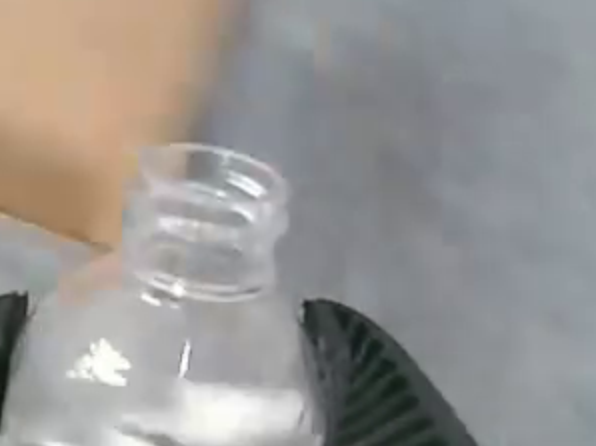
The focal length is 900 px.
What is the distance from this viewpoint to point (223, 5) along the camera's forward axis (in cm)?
28.3

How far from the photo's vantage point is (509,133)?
12.56 inches

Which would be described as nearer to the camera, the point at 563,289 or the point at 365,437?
the point at 365,437

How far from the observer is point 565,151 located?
326mm

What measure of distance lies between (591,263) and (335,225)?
9.6cm

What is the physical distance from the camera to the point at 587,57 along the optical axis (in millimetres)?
332

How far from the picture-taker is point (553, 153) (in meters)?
0.33

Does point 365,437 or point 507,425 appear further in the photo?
point 507,425

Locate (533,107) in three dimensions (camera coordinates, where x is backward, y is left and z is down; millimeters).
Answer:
(-323, -81, -41)

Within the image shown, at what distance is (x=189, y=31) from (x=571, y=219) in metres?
0.15

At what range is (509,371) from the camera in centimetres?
31.2

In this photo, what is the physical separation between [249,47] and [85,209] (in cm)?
7.4

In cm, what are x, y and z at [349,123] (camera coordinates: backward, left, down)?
(-29.7, -1.7, -3.3)

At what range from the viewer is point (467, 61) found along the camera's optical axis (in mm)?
315

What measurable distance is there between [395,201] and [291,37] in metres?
0.06

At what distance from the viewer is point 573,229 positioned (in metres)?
0.33

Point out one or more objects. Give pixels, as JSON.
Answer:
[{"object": "uncapped bottle", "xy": [175, 419]}]

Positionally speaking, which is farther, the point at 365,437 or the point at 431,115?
the point at 431,115
